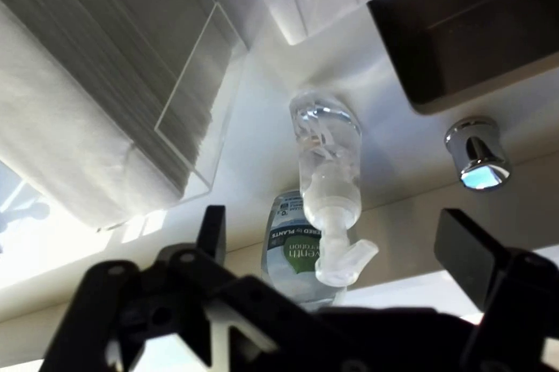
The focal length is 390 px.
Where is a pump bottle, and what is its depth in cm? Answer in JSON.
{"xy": [331, 157], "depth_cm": 31.6}
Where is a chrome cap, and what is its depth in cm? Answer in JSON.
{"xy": [477, 151], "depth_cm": 34.3}
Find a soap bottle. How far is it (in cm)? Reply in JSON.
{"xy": [293, 254], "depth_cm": 38.6}
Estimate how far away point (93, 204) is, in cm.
22.6
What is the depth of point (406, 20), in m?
0.41
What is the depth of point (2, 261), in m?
0.63
